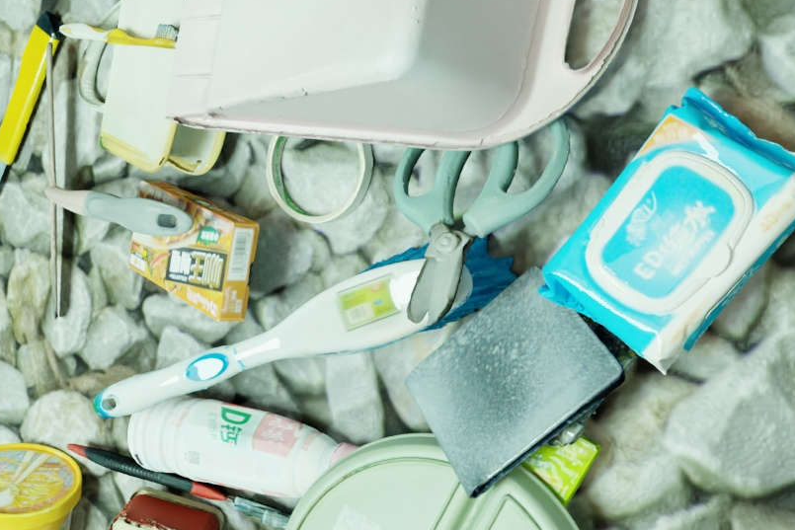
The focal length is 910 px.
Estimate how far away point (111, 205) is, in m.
0.697
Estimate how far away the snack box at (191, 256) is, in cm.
70.7
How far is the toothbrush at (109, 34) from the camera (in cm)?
69.6
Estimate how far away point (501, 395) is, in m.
0.551
